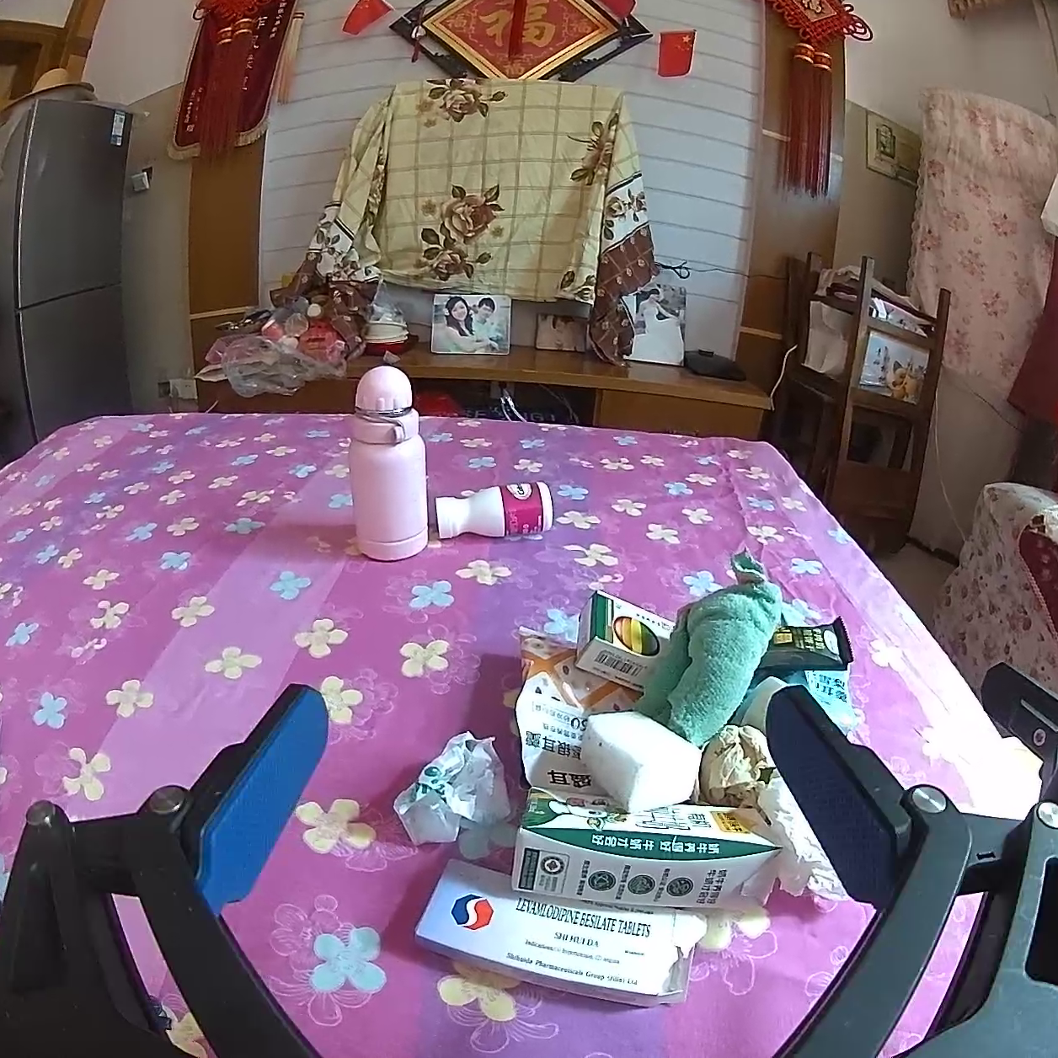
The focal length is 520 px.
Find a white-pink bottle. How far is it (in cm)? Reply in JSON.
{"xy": [494, 511], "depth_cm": 48.5}
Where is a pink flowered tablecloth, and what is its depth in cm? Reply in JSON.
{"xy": [122, 570], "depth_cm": 39.5}
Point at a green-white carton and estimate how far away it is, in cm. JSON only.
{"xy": [642, 851], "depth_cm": 18.7}
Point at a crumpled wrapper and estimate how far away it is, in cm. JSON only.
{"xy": [455, 789], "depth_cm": 23.6}
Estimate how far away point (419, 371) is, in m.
1.436
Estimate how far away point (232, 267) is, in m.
1.470
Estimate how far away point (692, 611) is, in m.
0.300
